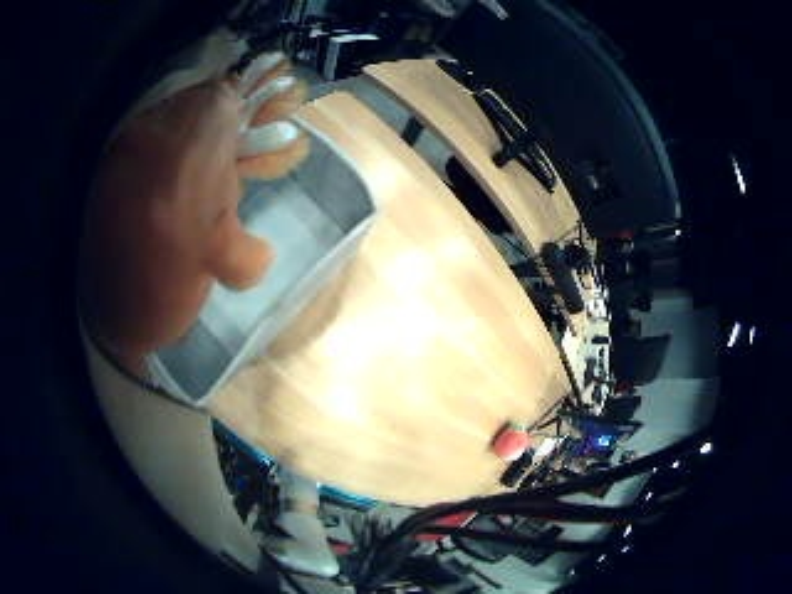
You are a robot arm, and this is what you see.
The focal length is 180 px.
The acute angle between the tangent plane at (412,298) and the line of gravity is 90 degrees.
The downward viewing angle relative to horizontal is 72 degrees.
